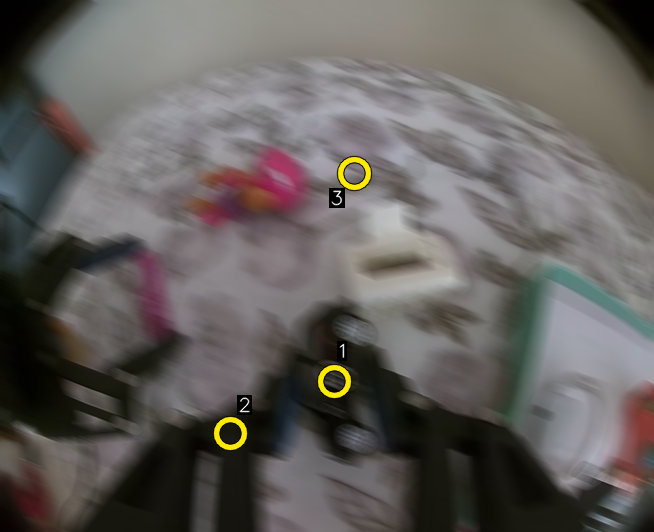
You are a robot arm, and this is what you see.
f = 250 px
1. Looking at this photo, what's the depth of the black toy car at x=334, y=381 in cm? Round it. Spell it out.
nine centimetres
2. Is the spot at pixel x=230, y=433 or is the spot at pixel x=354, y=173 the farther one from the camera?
the spot at pixel x=354, y=173
